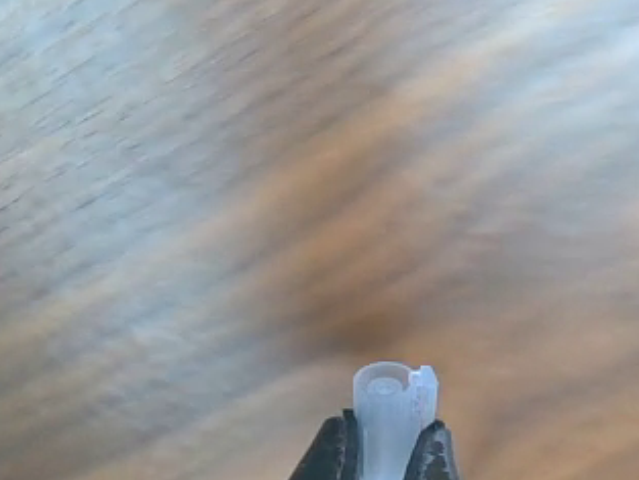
The z-distance from the camera to the spot at [505, 362] is 6.4 inches.
The camera's distance to the spot at [11, 421] is greater than its distance to the spot at [164, 43] by 1.2 inches.
The depth at the spot at [274, 88] is 5.6 inches.
distance from the spot at [164, 43] to the spot at [11, 421] is roughly 3.3 inches
